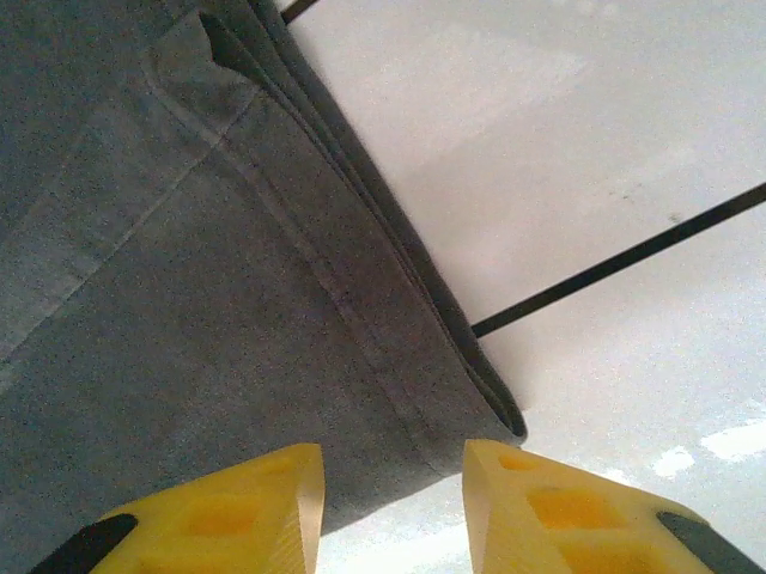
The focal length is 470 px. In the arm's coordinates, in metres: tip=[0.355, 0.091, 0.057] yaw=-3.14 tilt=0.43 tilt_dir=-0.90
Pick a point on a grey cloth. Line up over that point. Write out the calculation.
Grey cloth: at (224, 298)
Going straight down, the gripper lands at: (432, 394)
Error right in the image ≈ -0.065 m
Error up in the image ≈ 0.026 m
Image right, in the arm's axes = (cos(yaw), sin(yaw)) = (cos(-3.14), sin(-3.14)) = (-1.000, -0.002)
Image up, in the arm's axes = (-sin(yaw), cos(yaw)) = (0.002, -1.000)
Move = error right × image right + error up × image up = -0.065 × (-1.000, -0.002) + 0.026 × (0.002, -1.000) = (0.065, -0.026) m
New position = tip + move = (0.355, 0.091) + (0.065, -0.026) = (0.420, 0.065) m
Length of the move = √(0.065² + (-0.026)²) = 0.070 m
Already lined up (within 0.02 m)? 0.070 ≥ 0.02, so no
